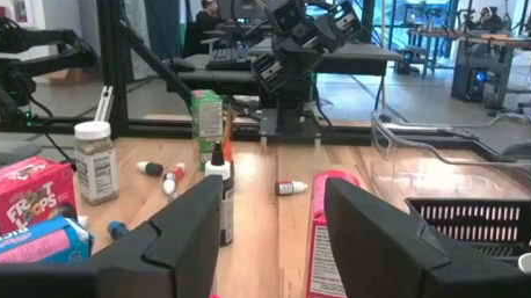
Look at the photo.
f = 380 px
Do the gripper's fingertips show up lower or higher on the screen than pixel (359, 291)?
higher
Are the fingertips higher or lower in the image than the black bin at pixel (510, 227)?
higher
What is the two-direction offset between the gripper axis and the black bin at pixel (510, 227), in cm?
29.3 to the right, 20.6 down
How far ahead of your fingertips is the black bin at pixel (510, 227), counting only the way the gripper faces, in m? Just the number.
0.265
